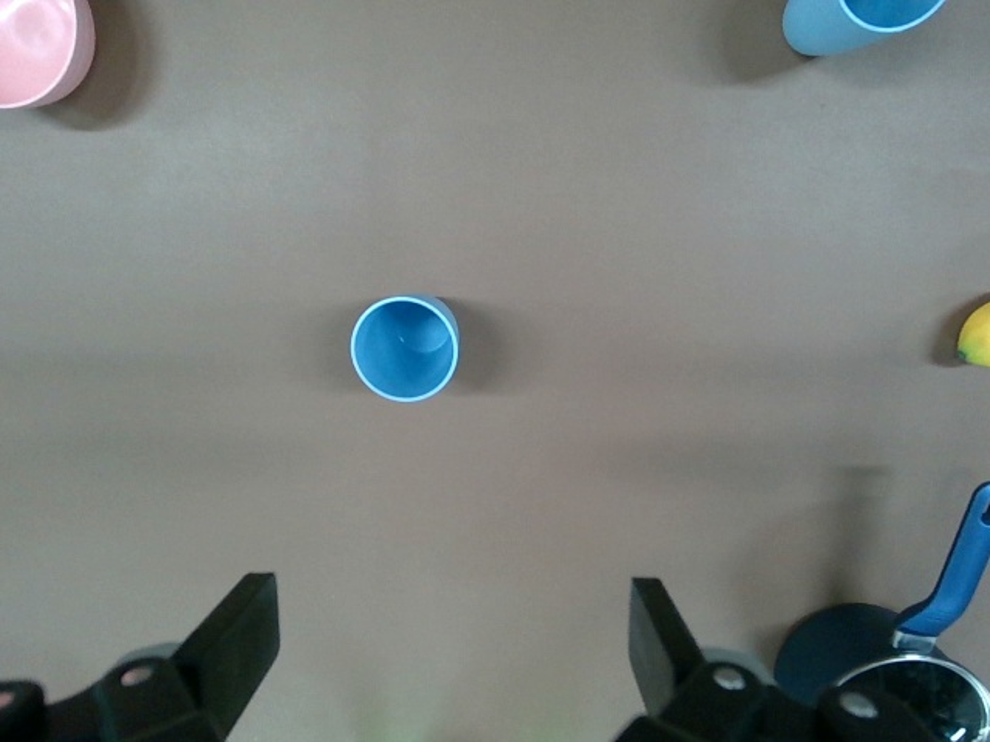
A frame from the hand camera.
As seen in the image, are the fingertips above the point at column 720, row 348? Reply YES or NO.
NO

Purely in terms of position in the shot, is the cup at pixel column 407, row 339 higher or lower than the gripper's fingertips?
higher

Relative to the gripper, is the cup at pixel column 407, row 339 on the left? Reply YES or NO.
YES

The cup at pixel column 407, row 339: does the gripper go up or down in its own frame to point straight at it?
up

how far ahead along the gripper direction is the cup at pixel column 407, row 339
0.385 meters

